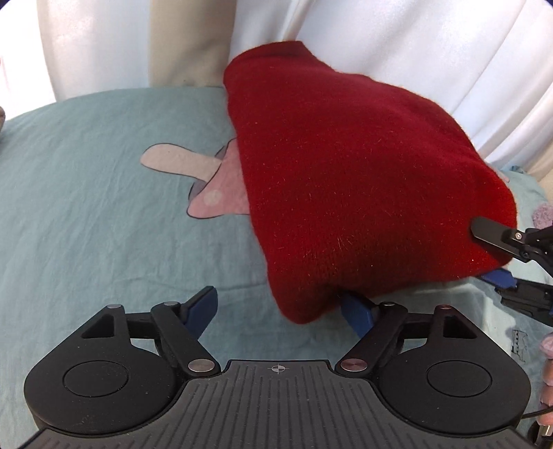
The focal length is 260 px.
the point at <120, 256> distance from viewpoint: 16.9 centimetres
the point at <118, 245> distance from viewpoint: 17.3 centimetres
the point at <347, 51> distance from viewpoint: 27.2 centimetres
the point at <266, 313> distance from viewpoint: 16.7 centimetres
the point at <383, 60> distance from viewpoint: 28.1 centimetres
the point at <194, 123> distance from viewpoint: 25.5 centimetres
